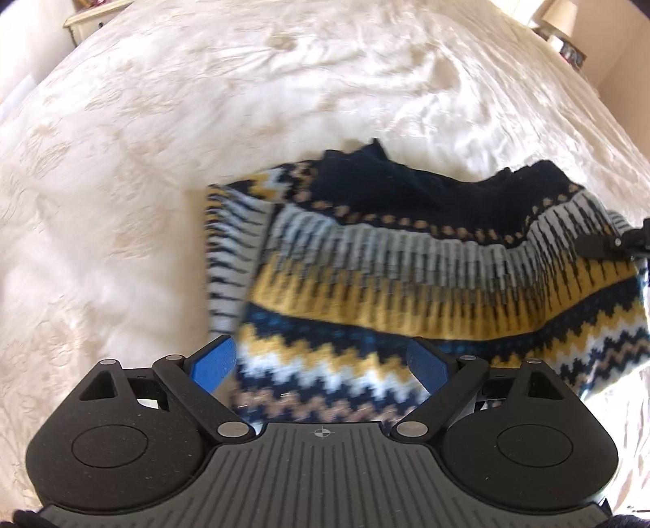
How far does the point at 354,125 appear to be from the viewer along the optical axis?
1.042 feet

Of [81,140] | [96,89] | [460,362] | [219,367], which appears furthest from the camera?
[96,89]

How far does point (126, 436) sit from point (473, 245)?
280mm

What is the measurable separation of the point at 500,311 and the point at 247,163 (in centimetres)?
27.1

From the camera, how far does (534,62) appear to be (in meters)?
0.639

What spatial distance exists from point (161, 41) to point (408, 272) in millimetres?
554

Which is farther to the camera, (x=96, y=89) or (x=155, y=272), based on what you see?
(x=96, y=89)

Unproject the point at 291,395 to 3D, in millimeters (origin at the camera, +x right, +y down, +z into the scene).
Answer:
(-20, 85, 191)

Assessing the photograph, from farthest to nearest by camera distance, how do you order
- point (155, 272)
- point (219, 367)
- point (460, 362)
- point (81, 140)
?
point (81, 140) → point (155, 272) → point (219, 367) → point (460, 362)

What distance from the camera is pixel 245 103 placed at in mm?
305

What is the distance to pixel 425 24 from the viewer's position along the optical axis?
562 millimetres

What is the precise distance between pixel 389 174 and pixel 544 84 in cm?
78.4

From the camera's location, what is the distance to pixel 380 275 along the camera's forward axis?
0.769 ft

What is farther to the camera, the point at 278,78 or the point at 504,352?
the point at 278,78

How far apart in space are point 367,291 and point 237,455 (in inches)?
7.27

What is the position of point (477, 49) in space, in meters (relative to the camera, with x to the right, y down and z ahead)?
(0.411, -0.581, 0.557)

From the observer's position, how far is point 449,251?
24.8cm

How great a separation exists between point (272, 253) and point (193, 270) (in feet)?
0.219

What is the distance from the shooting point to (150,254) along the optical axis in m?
0.223

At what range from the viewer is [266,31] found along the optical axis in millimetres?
403

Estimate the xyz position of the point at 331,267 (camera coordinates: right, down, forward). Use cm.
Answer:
(0.8, -0.2, 23.3)

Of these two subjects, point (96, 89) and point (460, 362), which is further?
point (96, 89)

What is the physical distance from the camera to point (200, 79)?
0.321m
